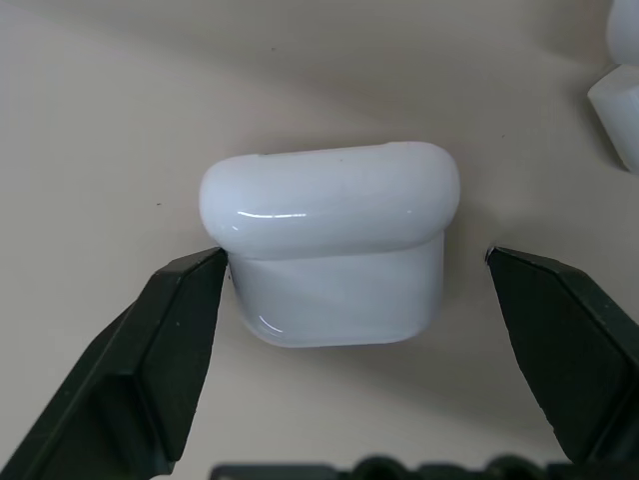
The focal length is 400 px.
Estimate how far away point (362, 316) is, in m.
0.091
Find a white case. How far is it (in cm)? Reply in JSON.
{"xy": [329, 255], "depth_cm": 8.3}
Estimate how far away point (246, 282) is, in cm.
8.9
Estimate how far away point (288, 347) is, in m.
0.096
